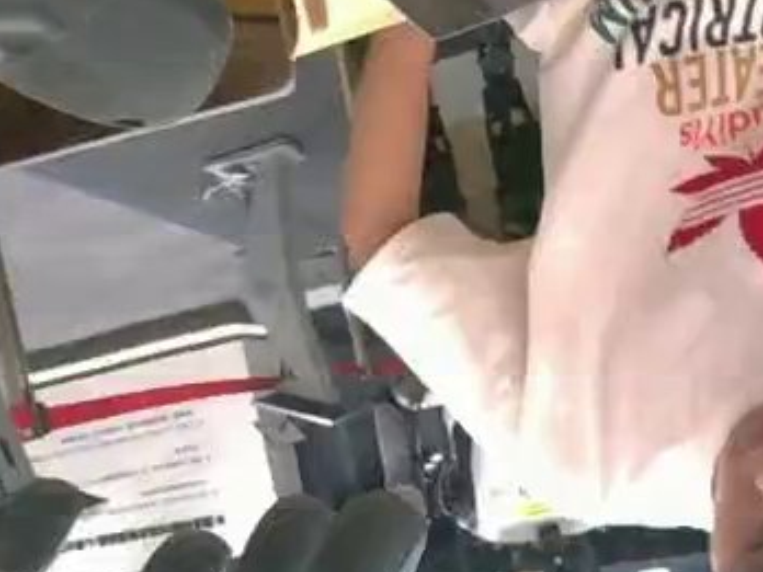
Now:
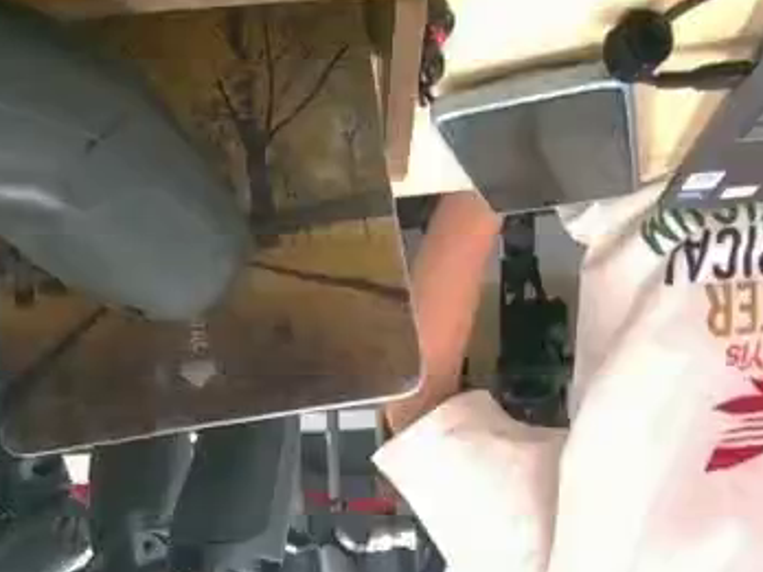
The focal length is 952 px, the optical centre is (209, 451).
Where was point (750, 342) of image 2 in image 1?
[702, 119]
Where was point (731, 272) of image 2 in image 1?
[678, 48]
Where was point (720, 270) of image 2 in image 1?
[667, 47]
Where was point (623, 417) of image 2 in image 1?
[586, 217]
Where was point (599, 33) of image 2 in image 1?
out of view
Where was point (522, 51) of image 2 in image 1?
out of view
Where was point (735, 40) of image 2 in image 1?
out of view
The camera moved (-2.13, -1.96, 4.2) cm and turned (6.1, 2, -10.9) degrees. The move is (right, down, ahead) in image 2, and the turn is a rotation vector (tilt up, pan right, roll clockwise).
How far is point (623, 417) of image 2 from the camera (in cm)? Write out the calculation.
Match in image 1: (586, 217)
Lens distortion: small
With the camera's turn undone = (586, 217) rotated by (-6.1, -2, 10.9) degrees = (569, 393)
Disparity in x = 569 - 623 = -54 px
Pixels from centre = 569 - 209 = 360 px
Depth = (focal length × move right - pixels from centre × move ahead) / disparity = (952 × (-2.13) - 360 × 4.2) / (-54) = (-2027.76 - 1512) / (-54) = -3539.76 / (-54) = 65.6 cm
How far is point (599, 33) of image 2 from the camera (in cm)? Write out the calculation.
Match in image 1: out of view, so can't triangulate
Depth ≈ 35.3 cm
